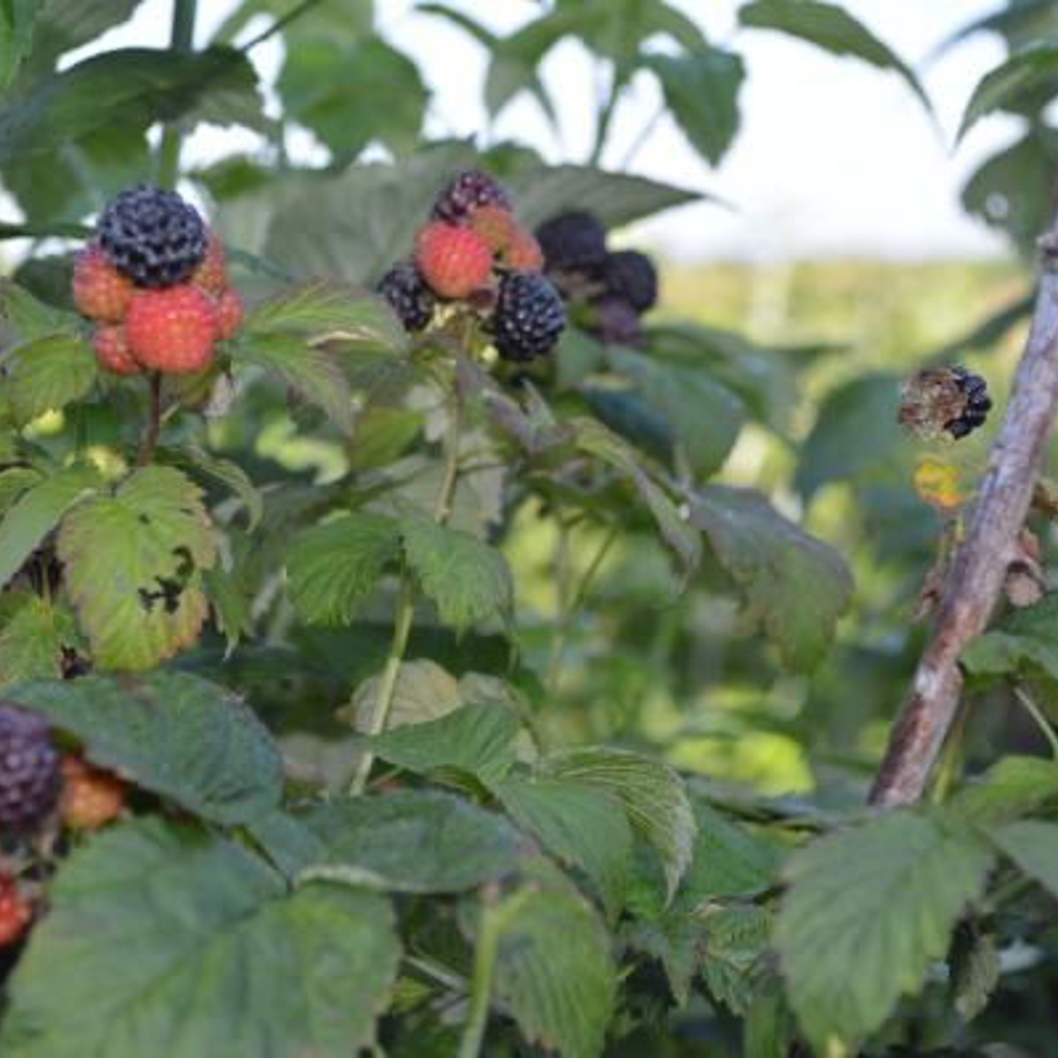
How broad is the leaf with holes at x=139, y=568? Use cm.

2.0 centimeters.

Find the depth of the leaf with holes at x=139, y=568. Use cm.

40.5 centimeters.

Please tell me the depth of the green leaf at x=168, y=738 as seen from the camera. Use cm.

38.0 centimeters.

